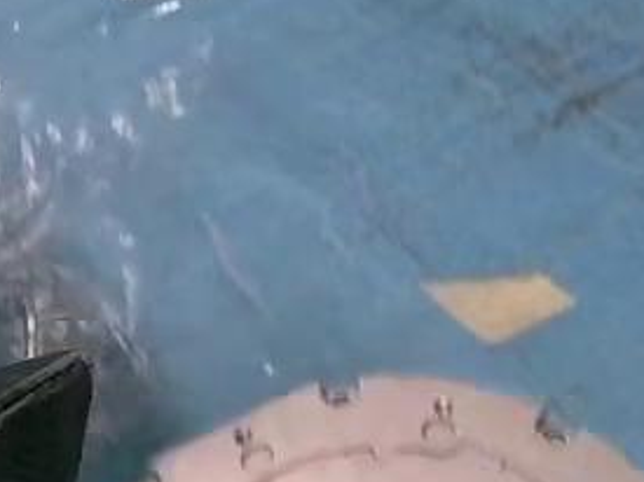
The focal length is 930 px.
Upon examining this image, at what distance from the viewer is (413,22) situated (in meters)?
0.332

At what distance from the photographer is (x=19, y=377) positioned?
0.091 metres

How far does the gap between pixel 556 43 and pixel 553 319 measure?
0.409 feet

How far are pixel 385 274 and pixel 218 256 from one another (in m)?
0.048

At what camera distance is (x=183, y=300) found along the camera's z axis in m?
0.242

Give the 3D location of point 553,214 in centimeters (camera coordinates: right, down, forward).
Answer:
(5.9, -0.7, 23.9)

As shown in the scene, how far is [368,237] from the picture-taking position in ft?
0.807

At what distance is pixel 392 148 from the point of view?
275 millimetres

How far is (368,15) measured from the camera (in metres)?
0.342

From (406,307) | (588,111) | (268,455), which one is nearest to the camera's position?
(268,455)

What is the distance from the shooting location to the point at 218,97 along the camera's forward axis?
0.319m

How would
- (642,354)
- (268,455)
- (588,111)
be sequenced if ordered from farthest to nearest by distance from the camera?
(588,111)
(642,354)
(268,455)

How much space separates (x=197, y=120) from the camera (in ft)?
1.020

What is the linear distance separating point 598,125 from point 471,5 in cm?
8.9

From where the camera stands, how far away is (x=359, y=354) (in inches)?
8.43

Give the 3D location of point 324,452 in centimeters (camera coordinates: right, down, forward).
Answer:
(0.0, 2.8, 12.2)

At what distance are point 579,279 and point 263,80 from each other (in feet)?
0.478

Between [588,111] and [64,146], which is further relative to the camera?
[64,146]

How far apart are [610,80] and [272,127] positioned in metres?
0.104

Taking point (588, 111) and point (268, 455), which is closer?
point (268, 455)

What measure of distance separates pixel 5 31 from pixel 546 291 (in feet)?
0.913

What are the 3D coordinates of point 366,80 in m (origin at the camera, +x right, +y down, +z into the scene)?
(0.015, -0.052, 0.308)
